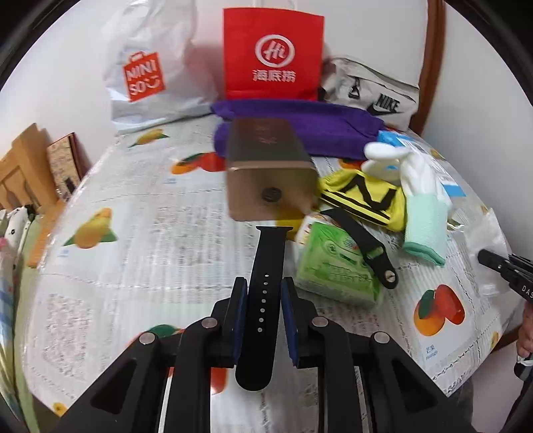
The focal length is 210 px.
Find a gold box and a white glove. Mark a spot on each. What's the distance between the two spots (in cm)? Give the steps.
Gold box: pixel (269, 176), depth ≈ 16.5 cm
White glove: pixel (419, 186), depth ≈ 14.9 cm
Gap across the image ≈ 14.3 cm
Depth gap = 16.5 − 14.9 = 1.6 cm
Total distance = √(gap across the image² + depth gap²) = √(14.3² + 1.6²) = 14.4 cm
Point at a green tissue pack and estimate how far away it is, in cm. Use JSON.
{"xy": [336, 266], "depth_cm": 13.6}
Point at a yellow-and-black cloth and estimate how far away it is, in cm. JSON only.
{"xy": [362, 197], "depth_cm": 19.2}
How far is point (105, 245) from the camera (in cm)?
16.8
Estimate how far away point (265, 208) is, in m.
0.191
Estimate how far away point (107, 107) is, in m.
0.403
